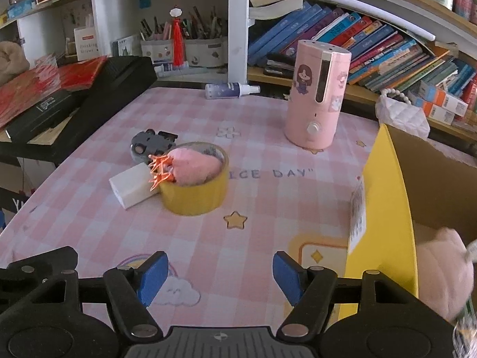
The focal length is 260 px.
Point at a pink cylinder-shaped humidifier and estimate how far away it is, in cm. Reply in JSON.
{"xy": [320, 74], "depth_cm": 30.1}
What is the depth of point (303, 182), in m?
0.330
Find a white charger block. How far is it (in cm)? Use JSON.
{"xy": [131, 186], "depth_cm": 28.7}
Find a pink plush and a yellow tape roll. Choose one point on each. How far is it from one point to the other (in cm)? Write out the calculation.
Pink plush: pixel (194, 167), depth ≈ 26.1 cm
Yellow tape roll: pixel (190, 200), depth ≈ 27.2 cm
Offset across the image ≈ 3.4 cm
Depth offset = 27.2 - 26.1 = 1.1 cm
Straight-line distance = √(offset across the image² + depth offset²) = √(3.4² + 1.1²) = 3.6 cm
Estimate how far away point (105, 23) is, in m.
0.582
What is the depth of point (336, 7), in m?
0.423
